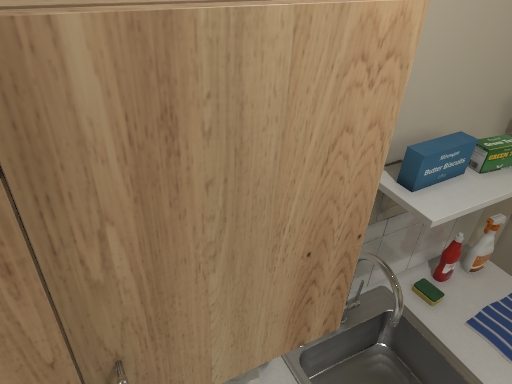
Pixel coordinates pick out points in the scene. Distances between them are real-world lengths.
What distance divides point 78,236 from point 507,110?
137.2cm

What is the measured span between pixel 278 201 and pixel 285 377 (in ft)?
2.814

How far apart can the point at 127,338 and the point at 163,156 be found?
0.260 meters

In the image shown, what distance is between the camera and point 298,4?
0.357 m

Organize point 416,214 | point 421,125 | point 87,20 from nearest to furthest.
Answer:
point 87,20 < point 416,214 < point 421,125

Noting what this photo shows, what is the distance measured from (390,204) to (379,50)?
0.878 meters

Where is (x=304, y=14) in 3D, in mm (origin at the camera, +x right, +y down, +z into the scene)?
(46, -168, 365)

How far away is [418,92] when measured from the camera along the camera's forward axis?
1010mm

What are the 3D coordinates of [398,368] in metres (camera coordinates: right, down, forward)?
(0.508, 0.629, 1.374)

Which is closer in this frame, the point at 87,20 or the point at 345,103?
the point at 87,20

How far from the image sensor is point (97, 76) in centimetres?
30.9

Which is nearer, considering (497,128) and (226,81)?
(226,81)

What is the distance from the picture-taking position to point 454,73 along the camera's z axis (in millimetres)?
1037

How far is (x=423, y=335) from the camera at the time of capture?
1.291 metres

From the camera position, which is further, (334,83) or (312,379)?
(312,379)

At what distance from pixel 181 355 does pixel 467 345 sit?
1.102 m

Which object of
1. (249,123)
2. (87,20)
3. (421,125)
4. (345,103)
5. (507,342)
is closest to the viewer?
(87,20)

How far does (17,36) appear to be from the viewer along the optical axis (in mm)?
270

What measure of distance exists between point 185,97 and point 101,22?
0.092 m

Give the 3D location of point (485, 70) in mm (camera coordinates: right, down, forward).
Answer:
(652, -345, 1094)

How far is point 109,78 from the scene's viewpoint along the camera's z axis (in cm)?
31.4

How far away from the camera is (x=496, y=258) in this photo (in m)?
1.877

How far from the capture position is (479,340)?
1.287 metres
